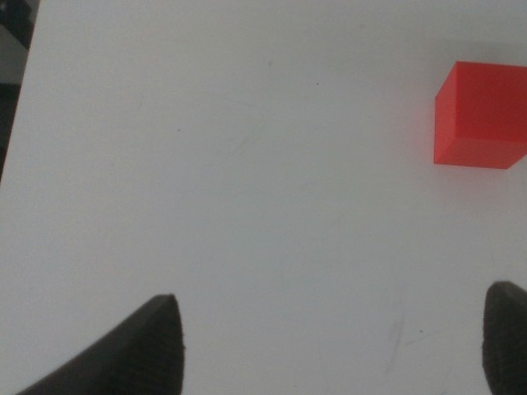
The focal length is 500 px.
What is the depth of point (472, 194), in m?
0.336
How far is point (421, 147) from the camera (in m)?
0.344
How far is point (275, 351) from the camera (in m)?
0.308
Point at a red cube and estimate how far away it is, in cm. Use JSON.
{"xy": [486, 124], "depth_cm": 29.1}
